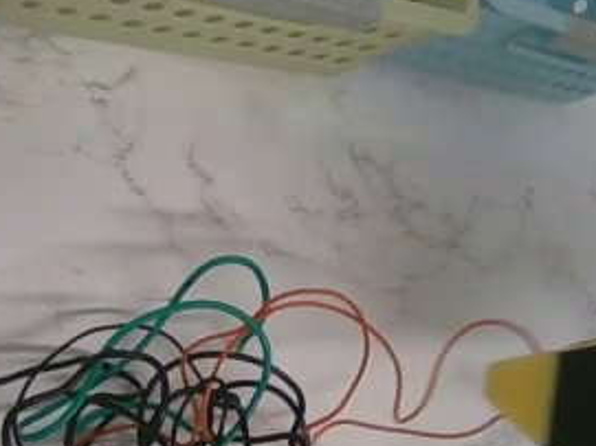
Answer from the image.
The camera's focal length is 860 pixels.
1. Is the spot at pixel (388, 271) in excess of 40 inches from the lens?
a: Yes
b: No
b
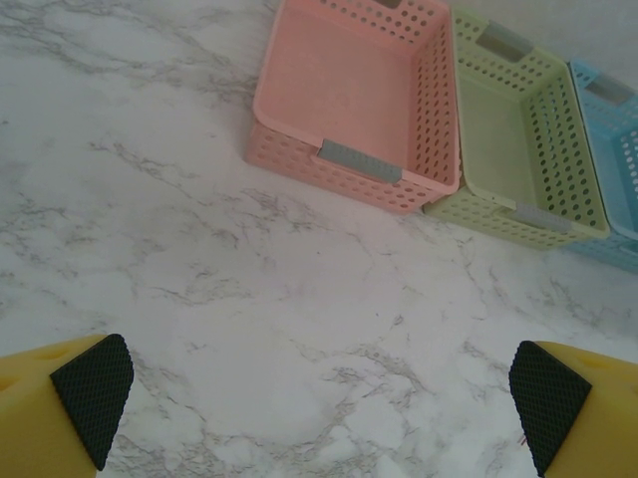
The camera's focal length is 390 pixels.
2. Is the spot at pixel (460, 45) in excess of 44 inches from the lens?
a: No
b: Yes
a
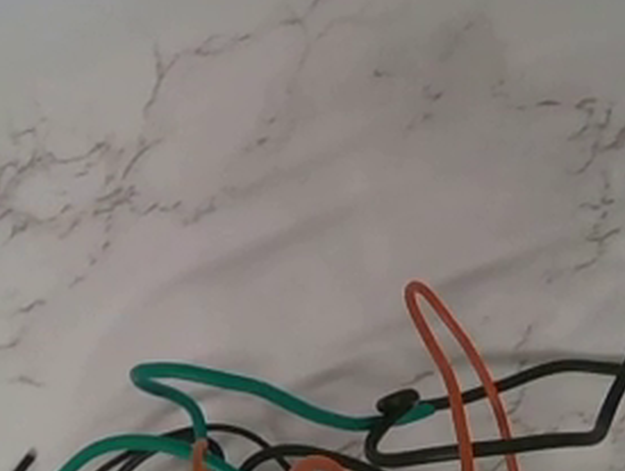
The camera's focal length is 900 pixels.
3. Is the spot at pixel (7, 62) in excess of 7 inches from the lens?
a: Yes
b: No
a
